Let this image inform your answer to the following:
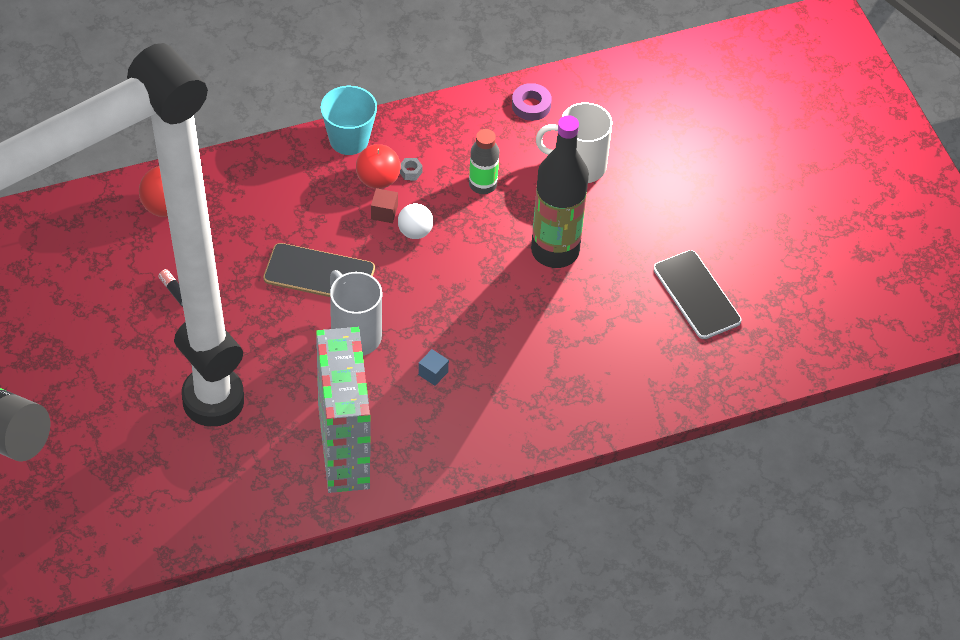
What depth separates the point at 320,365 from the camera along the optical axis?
3.428m

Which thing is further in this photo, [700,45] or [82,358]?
[700,45]

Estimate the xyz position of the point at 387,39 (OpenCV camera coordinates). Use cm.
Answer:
(-18.9, -57.4, 502.1)

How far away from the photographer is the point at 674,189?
3.888m

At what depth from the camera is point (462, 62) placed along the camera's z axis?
16.378ft

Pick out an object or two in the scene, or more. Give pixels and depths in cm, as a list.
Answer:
- phone (697, 294): 375.9 cm
- cup (349, 118): 392.5 cm

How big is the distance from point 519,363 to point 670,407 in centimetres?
23.6

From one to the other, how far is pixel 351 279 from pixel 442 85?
4.533ft

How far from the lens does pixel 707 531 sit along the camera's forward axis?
14.330 ft

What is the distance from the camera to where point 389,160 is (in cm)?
382.3

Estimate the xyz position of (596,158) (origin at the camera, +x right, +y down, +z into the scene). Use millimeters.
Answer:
(183, -253, 3844)

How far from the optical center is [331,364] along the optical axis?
3429 millimetres

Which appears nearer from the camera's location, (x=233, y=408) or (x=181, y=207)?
(x=181, y=207)

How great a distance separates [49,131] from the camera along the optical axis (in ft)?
9.859

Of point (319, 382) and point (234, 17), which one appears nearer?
point (319, 382)

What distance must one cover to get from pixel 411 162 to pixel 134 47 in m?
1.284

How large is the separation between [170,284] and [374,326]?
331mm

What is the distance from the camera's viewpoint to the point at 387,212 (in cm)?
380.7
